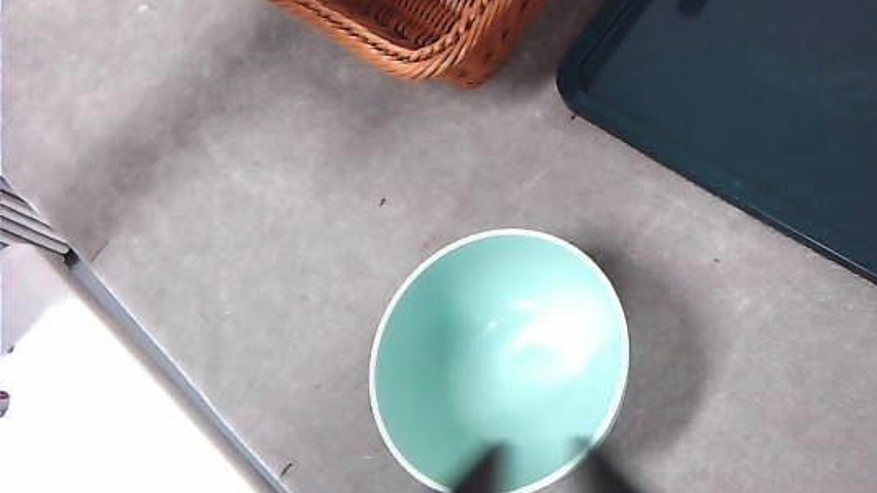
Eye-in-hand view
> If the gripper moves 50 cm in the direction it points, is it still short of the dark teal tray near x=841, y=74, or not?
nope
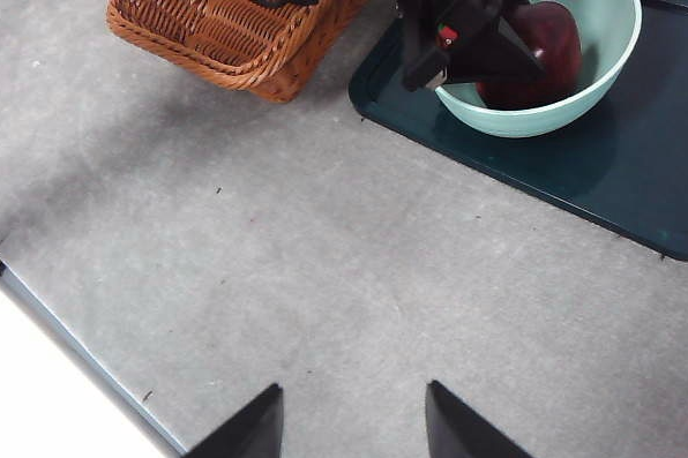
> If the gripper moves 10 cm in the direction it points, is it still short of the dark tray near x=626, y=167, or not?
yep
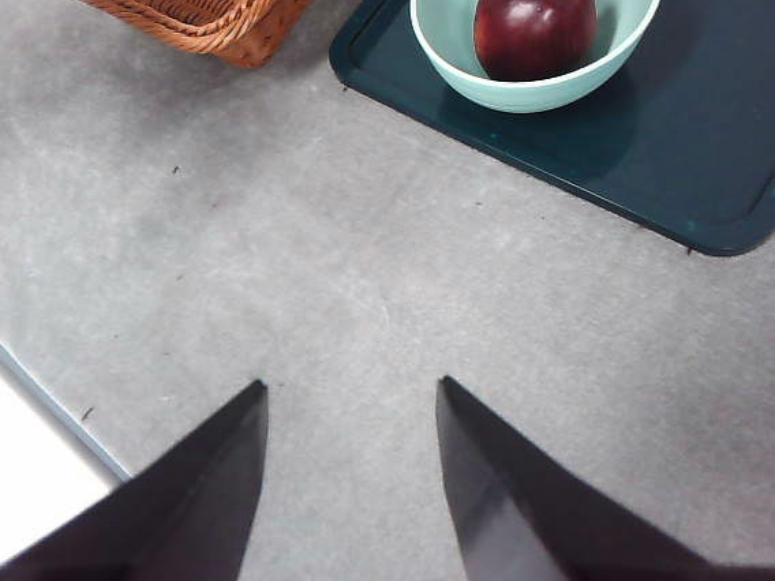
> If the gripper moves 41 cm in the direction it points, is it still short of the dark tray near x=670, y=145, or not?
nope
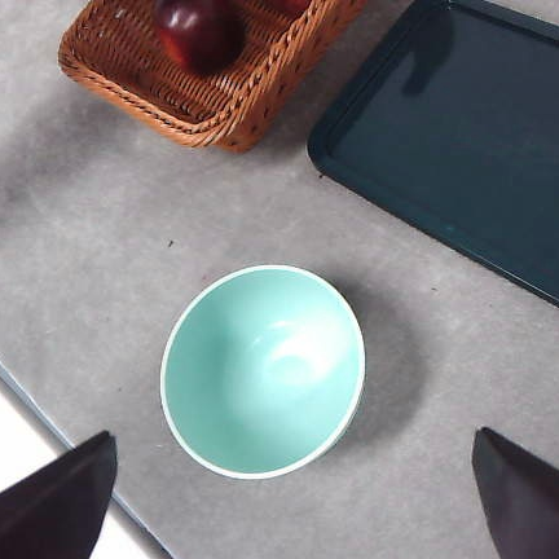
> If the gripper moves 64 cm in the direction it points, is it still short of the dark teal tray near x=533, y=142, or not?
nope
